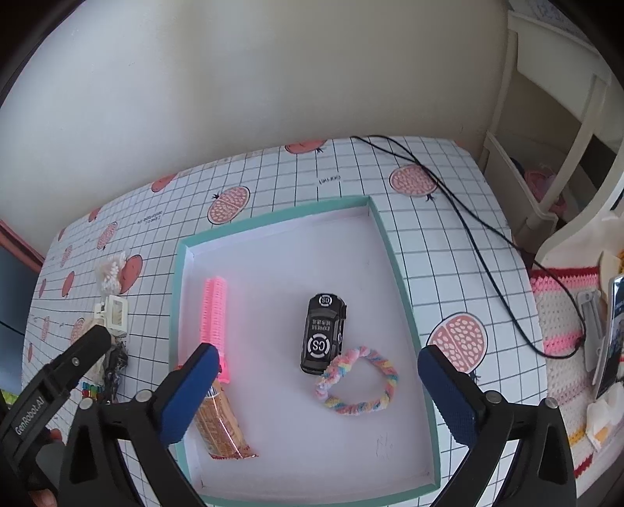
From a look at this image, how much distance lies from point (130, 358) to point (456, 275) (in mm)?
413

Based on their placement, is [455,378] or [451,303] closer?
[455,378]

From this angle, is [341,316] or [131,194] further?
[131,194]

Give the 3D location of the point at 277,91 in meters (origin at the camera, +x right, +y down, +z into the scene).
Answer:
(-0.065, -0.311, 0.315)

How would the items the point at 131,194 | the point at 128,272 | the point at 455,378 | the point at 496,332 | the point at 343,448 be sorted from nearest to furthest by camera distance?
the point at 455,378 < the point at 343,448 < the point at 496,332 < the point at 128,272 < the point at 131,194

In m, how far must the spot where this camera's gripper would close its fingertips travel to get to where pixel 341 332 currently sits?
0.081

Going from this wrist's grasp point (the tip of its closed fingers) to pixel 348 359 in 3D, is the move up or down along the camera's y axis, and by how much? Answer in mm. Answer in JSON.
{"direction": "down", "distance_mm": 29}

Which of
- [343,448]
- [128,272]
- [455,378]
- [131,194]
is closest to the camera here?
[455,378]

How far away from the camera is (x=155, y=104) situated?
0.294 metres

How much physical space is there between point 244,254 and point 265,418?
17.9cm

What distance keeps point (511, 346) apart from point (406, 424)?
0.135m

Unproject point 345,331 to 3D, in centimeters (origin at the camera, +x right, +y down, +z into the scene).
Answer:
(2.7, 5.1, 21.5)

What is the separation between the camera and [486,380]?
172 mm

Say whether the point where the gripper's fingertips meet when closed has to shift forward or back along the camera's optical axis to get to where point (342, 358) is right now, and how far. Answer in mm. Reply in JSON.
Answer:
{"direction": "forward", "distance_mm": 48}

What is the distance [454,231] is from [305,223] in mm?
177

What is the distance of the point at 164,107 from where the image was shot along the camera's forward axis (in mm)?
306

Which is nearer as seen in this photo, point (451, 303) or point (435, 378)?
point (435, 378)

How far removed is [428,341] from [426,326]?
14 mm

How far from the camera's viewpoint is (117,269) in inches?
11.02

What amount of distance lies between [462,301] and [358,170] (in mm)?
217

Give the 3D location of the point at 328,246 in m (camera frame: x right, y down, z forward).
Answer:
(0.014, -0.031, 0.257)

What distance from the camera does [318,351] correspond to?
18.3 centimetres

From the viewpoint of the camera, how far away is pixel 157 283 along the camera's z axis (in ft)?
0.915

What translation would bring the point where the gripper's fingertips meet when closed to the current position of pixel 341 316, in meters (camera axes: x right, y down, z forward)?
(0.021, -0.001, 0.077)

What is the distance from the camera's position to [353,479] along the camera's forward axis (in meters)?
0.153

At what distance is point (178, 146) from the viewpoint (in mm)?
391

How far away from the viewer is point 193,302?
0.827ft
